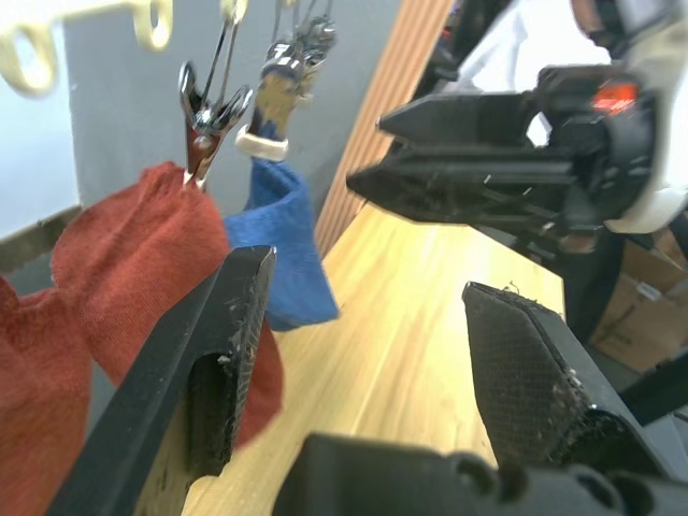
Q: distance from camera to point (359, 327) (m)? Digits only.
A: 0.349
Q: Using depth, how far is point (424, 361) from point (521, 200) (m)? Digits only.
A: 0.241
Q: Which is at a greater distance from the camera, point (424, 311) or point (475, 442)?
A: point (424, 311)
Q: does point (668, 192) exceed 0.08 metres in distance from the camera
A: Yes.
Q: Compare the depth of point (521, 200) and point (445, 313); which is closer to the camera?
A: point (521, 200)
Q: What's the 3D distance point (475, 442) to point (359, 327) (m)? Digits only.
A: 0.127
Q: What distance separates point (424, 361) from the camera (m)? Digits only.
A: 0.353
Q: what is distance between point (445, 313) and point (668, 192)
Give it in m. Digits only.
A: 0.281
